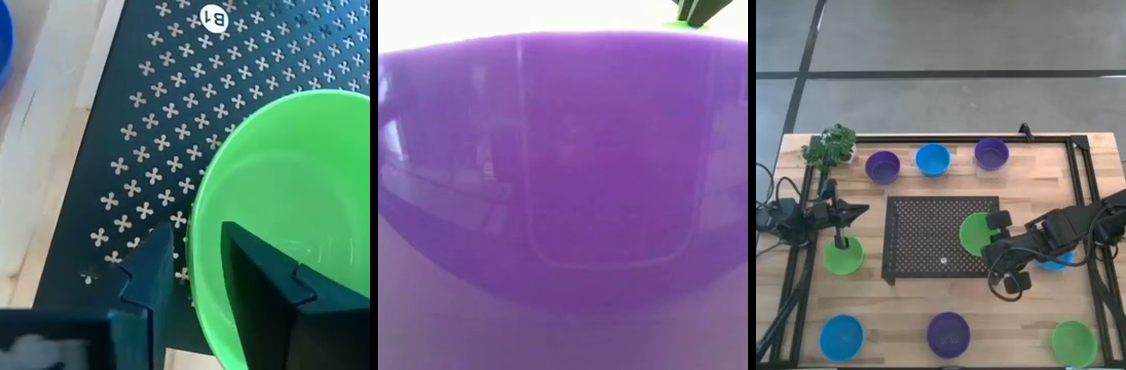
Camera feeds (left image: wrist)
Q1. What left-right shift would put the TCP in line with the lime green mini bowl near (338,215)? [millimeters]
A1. I'd say 69 mm to the right.

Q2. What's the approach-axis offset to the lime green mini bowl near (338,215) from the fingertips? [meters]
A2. Looks like 0.050 m.

